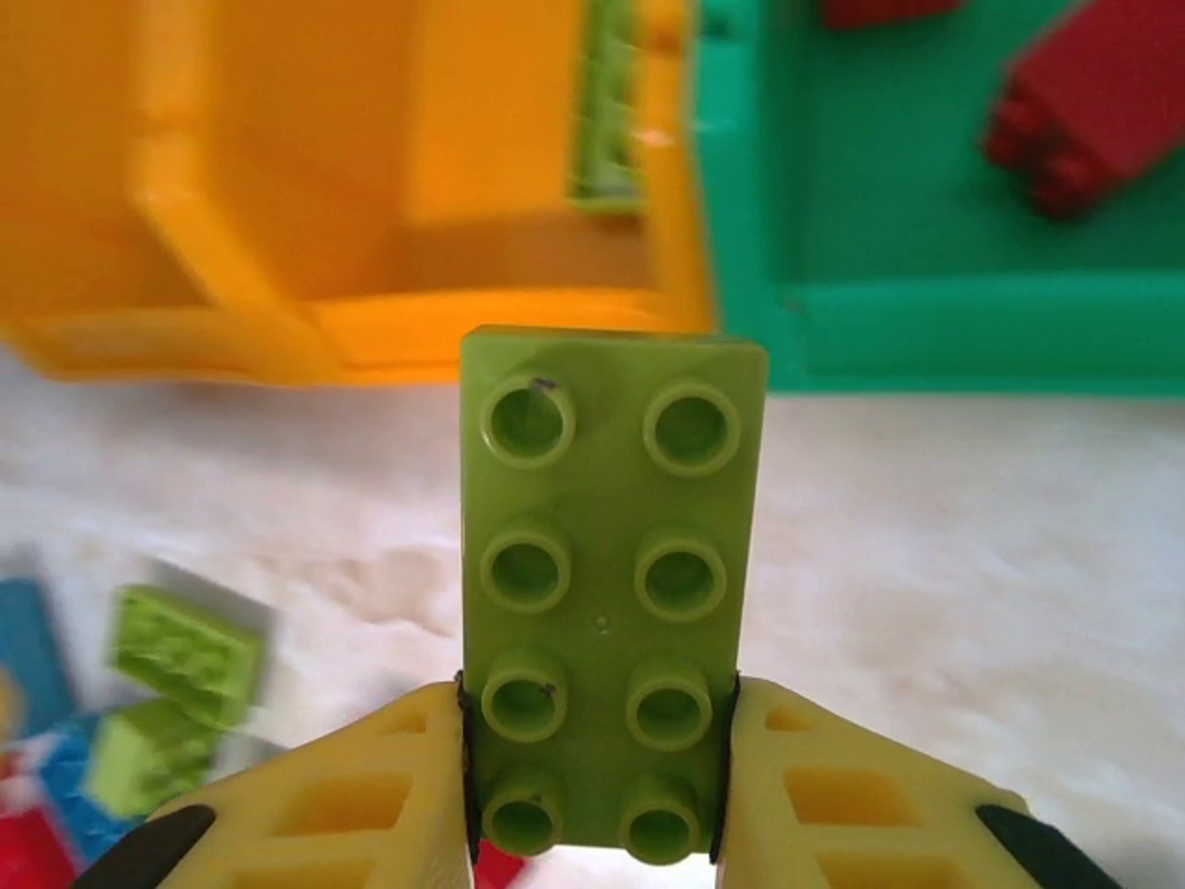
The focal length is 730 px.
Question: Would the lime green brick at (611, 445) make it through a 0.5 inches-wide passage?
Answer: No

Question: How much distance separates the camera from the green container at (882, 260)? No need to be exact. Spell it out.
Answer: Seven inches

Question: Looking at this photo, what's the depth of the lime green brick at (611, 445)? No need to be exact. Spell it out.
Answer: Three inches

